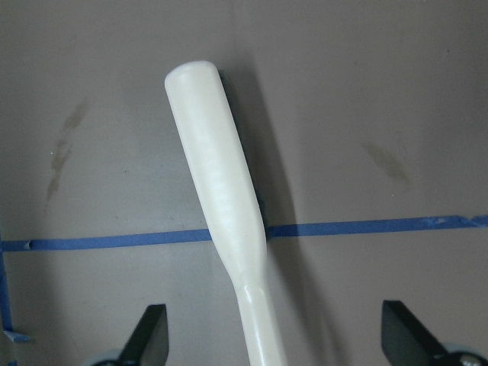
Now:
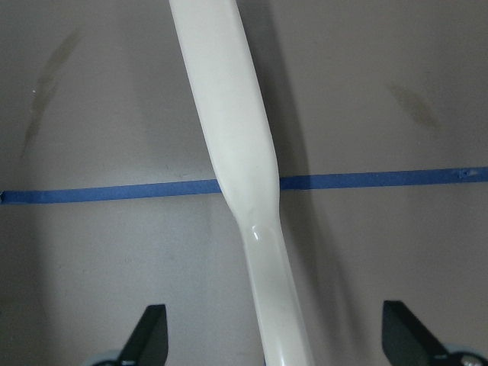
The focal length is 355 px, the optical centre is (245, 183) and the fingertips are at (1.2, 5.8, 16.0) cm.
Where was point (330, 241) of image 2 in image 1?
[316, 282]
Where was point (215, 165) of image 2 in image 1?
[211, 232]
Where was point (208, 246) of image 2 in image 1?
[210, 286]
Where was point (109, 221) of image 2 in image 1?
[123, 264]
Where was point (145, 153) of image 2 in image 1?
[152, 206]
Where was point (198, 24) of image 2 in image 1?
[191, 111]
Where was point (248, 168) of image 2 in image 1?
[238, 237]
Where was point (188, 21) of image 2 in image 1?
[182, 108]
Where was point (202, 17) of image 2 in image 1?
[194, 105]
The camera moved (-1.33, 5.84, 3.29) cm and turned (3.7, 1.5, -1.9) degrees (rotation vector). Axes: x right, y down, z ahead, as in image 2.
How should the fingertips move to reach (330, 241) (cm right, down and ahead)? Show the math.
Same point in image 1: (316, 282)
Lens distortion: small
With the camera's turn undone = (316, 282) rotated by (-3.7, -1.5, 1.9) degrees = (304, 309)
Disparity in y = 309 - 241 = 68 px
Pixels from centre = 309 - 183 = 126 px
Depth = (focal length * move down - pixels from centre * move ahead) / disparity = (355 * 5.84 - 126 * 3.29) / 68 = (2073.2 - 414.54) / 68 = 1658.66 / 68 = 24.4 cm
Right of the camera = (x - centre x) * depth / focal length = (330 - 245) * 24.4 / 355 = 5.8 cm
Down from the camera = (y - centre y) * depth / focal length = (241 - 183) * 24.4 / 355 = 4.0 cm
From the fingertips = (right, down, depth) - fingertips = (5.8, 4.0, 24.4) - (1.2, 5.8, 16.0) = (4.6, -1.8, 8.4) cm
If I closed now, would that point be between the fingertips? no
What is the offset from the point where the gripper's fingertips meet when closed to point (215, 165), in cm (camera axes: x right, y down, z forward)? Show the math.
Same point in image 1: (211, 232)
Lens distortion: small
With the camera's turn undone = (211, 232) rotated by (-3.7, -1.5, 1.9) degrees = (199, 254)
Disparity in y = 254 - 165 = 89 px
Pixels from centre = 254 - 183 = 71 px
Depth = (focal length * move down - pixels from centre * move ahead) / disparity = (355 * 5.84 - 71 * 3.29) / 89 = (2073.2 - 233.59) / 89 = 1839.61 / 89 = 20.7 cm
Right of the camera = (x - centre x) * depth / focal length = (215 - 245) * 20.7 / 355 = -1.7 cm
Down from the camera = (y - centre y) * depth / focal length = (165 - 183) * 20.7 / 355 = -1.0 cm
From the fingertips = (right, down, depth) - fingertips = (-1.7, -1.0, 20.7) - (1.2, 5.8, 16.0) = (-2.9, -6.8, 4.7) cm
If I closed now, would that point be between the fingertips? no
